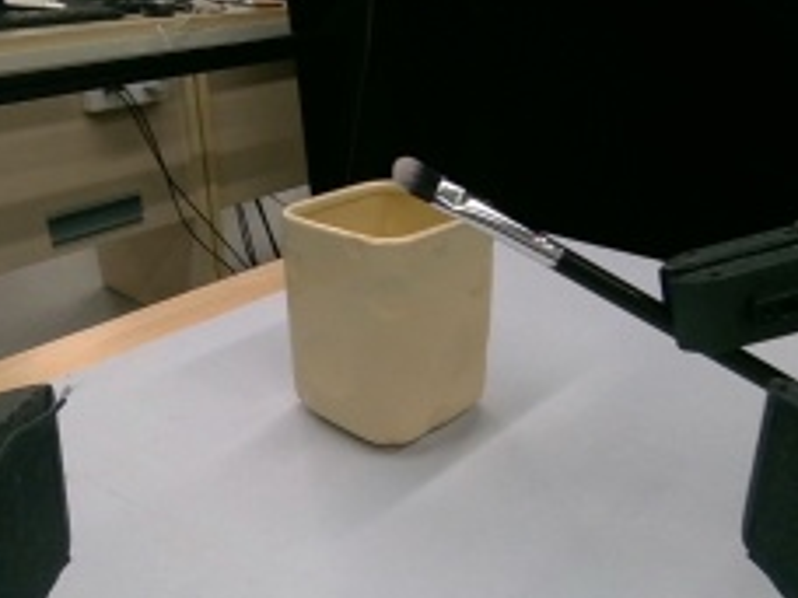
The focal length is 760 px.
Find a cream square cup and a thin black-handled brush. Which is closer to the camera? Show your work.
Cream square cup: at (386, 257), depth: about 32.0 cm
Thin black-handled brush: at (421, 183), depth: about 21.6 cm
Compare the depths: 21.6 < 32.0
Closer: thin black-handled brush
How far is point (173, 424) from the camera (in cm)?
40.5
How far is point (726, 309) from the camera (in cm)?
21.4
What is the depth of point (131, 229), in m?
1.645
